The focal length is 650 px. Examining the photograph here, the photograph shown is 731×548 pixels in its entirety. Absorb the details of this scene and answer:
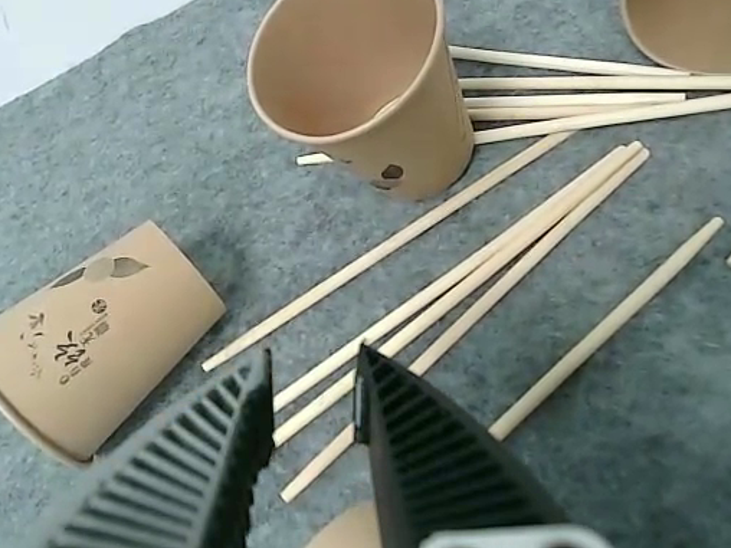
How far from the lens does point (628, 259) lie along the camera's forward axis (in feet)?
0.784

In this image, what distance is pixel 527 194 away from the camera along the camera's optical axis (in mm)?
259

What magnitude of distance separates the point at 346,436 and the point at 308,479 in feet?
0.062

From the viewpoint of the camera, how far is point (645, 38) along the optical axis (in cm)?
26.5

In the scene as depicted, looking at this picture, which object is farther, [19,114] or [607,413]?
[19,114]

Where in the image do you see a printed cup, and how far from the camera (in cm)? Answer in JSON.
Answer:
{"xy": [98, 340], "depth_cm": 23.2}

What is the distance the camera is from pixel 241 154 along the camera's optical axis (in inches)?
11.74

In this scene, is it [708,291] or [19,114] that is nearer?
[708,291]

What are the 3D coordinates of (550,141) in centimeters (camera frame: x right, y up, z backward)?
(7.4, 5.3, -26.5)

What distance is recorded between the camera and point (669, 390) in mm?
220

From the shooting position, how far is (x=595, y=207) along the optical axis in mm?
251

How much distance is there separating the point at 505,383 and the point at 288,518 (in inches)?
3.40

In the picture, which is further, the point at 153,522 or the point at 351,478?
the point at 351,478

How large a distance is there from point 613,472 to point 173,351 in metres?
0.158

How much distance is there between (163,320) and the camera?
0.799ft

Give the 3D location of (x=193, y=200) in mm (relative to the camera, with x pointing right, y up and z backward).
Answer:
(-78, 33, -294)

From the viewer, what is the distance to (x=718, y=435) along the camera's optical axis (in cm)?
21.2

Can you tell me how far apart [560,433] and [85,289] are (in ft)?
0.568
